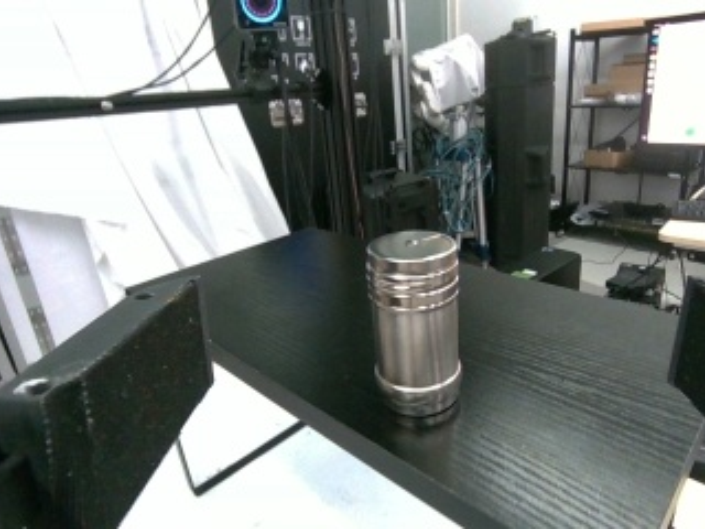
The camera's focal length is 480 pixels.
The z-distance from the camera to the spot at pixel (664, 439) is 0.19 m.
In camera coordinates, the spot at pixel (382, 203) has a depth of 2.05 m.
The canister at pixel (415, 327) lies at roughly 0.21 m from the camera.
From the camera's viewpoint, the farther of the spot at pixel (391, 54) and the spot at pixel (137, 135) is the spot at pixel (391, 54).
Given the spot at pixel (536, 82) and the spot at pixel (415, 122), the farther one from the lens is the spot at pixel (415, 122).
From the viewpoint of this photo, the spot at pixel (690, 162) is 2.35 m away.
